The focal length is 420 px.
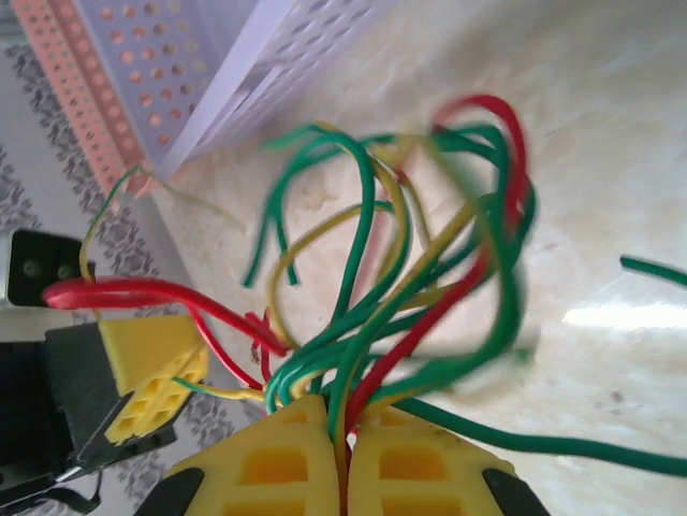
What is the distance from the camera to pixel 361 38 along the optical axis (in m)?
0.205

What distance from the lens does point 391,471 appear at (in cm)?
7.1

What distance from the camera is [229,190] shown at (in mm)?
426

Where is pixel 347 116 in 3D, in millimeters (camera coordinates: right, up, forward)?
(2, 82, 238)

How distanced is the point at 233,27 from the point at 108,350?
0.753 feet

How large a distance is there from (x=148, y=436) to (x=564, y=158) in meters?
0.231

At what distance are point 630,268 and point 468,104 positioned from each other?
0.085 m

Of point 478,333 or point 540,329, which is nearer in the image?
point 540,329

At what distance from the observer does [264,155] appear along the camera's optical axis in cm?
33.4

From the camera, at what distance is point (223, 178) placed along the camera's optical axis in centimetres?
42.3

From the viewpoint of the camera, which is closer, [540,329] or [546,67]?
[546,67]

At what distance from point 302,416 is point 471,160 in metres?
0.146

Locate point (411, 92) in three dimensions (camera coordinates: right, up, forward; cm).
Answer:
(3.1, 7.8, 19.4)

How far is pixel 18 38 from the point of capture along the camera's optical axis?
68.5cm

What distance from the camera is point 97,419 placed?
0.575 ft

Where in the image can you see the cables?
[370,247]

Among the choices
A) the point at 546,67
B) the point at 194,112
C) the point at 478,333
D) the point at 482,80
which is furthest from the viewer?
the point at 478,333

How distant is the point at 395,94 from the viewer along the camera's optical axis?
0.203m
